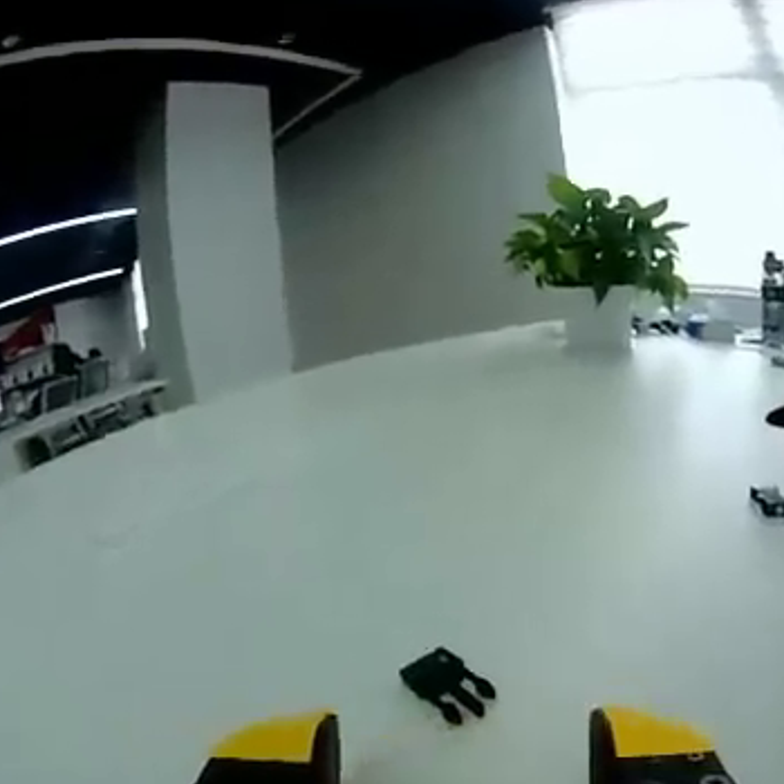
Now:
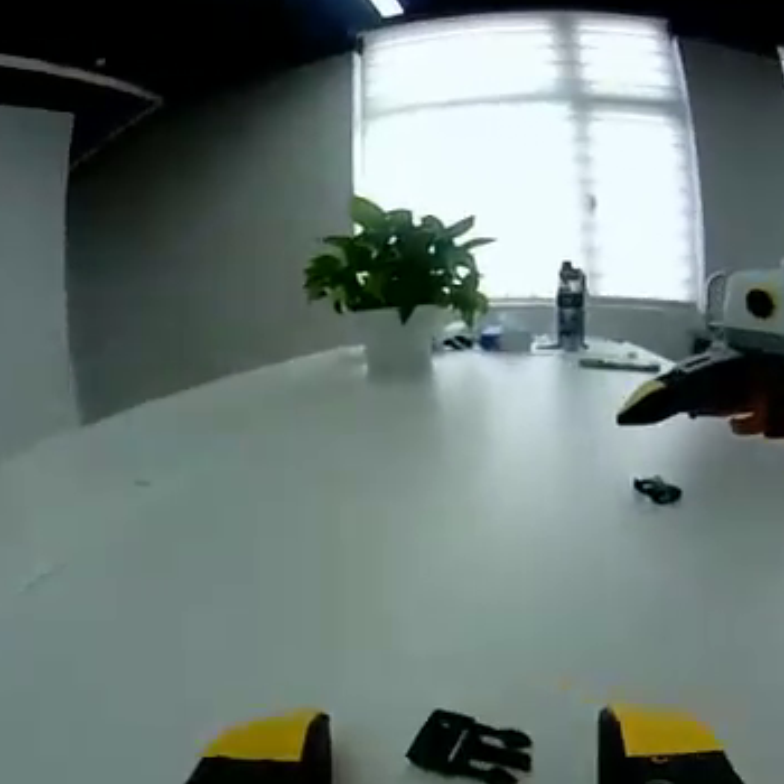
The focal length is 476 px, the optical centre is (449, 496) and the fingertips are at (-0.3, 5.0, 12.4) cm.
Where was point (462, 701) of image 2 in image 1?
[468, 649]
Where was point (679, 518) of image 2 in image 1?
out of view
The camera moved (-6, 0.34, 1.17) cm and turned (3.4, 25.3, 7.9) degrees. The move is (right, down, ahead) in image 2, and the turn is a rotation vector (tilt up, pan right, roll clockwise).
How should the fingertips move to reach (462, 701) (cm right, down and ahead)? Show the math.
Match in image 1: (468, 649)
Lens distortion: small
Corrected for the turn = (468, 649) rotated by (-3.4, -25.3, -7.9) degrees = (272, 705)
Shift in x = 272 - 462 = -190 px
Pixels from centre = 272 - 449 = -177 px
Depth = (focal length · move right - pixels from centre · move ahead) / shift = (476 · (-6) - (-177) · 1.17) / (-190) = (-2856 - (-207.09)) / (-190) = -2648.91 / (-190) = 13.9 cm
Right of the camera ≈ 0.4 cm
Down from the camera ≈ 6.4 cm
From the fingertips = (right, down, depth) - fingertips = (0.4, 6.4, 13.9) - (-0.3, 5.0, 12.4) = (0.7, 1.4, 1.5) cm
Would the fingertips close on that exact spot? maybe
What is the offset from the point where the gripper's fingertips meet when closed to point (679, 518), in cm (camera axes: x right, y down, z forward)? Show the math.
Match in image 1: out of view, so can't triangulate
Estimated depth ≈ 24.8 cm
Right of the camera ≈ 13.1 cm
Down from the camera ≈ 1.2 cm
From the fingertips = (right, down, depth) - fingertips = (13.1, 1.2, 24.8) - (-0.3, 5.0, 12.4) = (13.4, -3.8, 12.4) cm
Would the fingertips close on that exact spot? no
